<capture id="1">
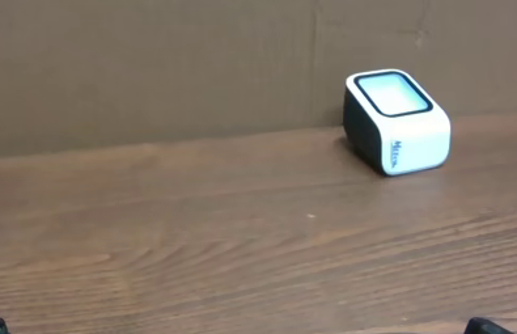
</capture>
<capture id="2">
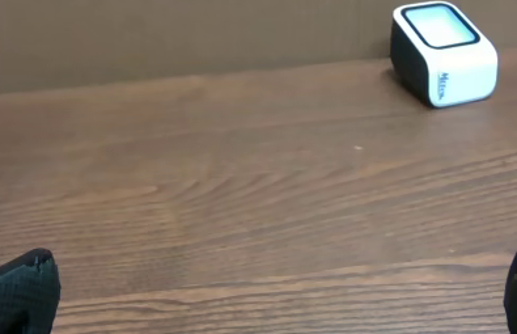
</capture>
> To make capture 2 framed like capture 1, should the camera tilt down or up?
up
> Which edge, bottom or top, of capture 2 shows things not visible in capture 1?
bottom
